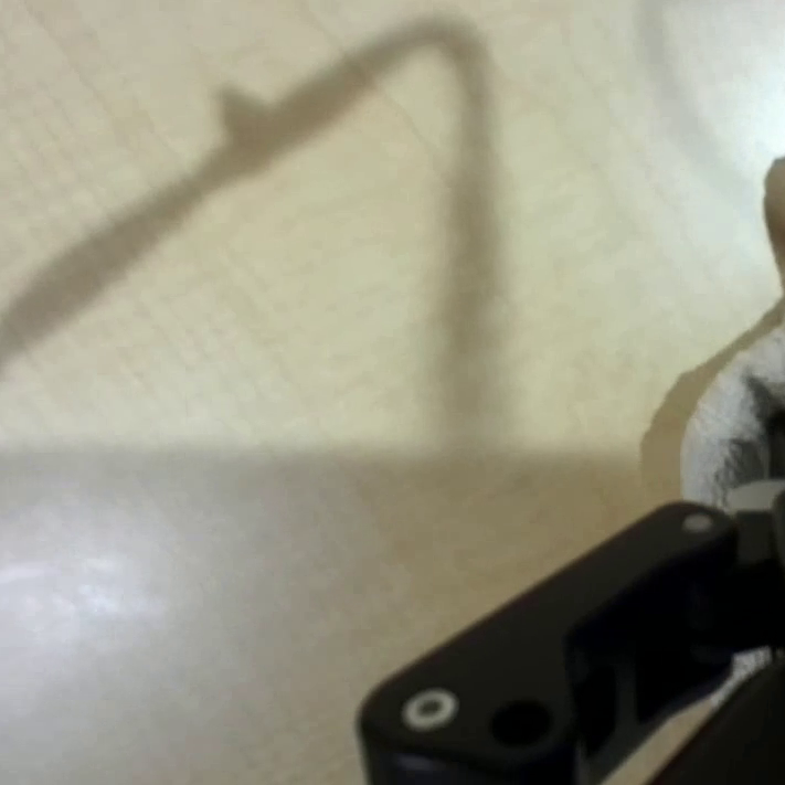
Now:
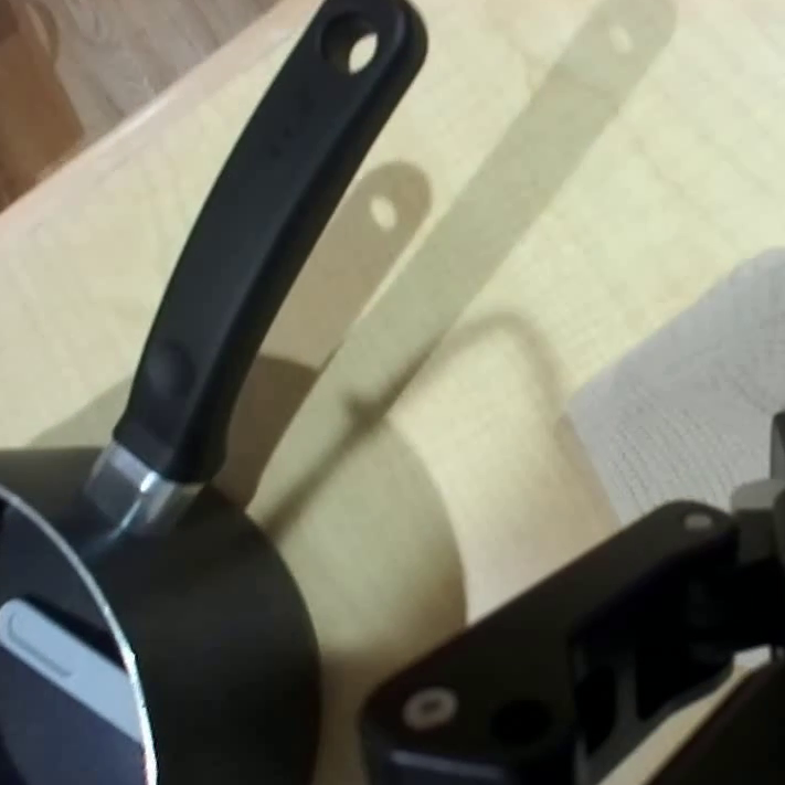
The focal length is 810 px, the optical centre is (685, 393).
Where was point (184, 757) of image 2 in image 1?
out of view
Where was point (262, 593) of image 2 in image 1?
out of view
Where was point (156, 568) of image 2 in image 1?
out of view
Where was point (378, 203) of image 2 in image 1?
out of view
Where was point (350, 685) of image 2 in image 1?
out of view
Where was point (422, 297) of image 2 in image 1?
out of view
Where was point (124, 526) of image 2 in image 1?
out of view
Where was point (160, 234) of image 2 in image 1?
out of view
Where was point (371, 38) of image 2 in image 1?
out of view
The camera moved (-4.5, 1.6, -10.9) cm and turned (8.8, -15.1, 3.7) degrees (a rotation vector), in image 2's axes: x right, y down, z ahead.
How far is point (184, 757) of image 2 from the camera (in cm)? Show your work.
Same point in image 1: out of view, so can't triangulate
Depth ≈ 24.2 cm
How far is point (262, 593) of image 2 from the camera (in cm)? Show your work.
Same point in image 1: out of view, so can't triangulate
Depth ≈ 30.2 cm
